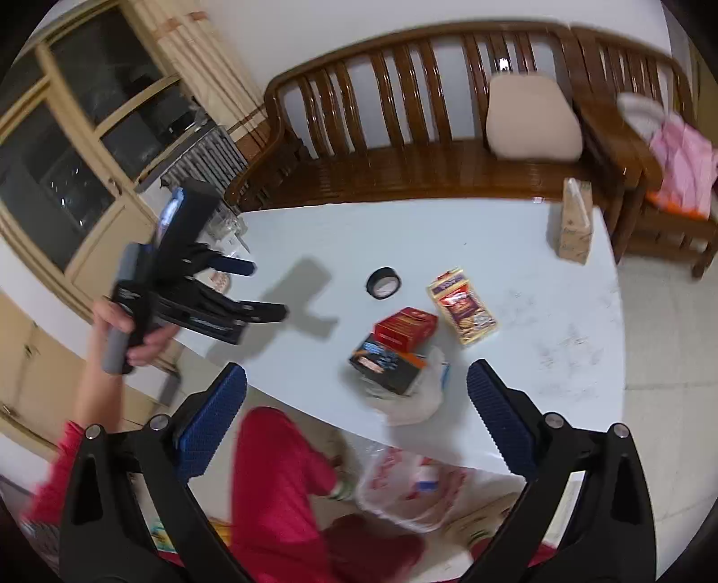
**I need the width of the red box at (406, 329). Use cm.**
6.5 cm

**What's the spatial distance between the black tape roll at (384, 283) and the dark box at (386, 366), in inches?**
About 5.9 in, straight-line.

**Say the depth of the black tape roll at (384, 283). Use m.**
Around 0.442 m.

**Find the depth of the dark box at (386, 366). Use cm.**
The camera is 33.6 cm from the dark box at (386, 366).

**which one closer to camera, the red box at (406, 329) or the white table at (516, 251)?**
Pretty sure it's the red box.

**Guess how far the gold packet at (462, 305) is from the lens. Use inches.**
15.0 in from the camera.

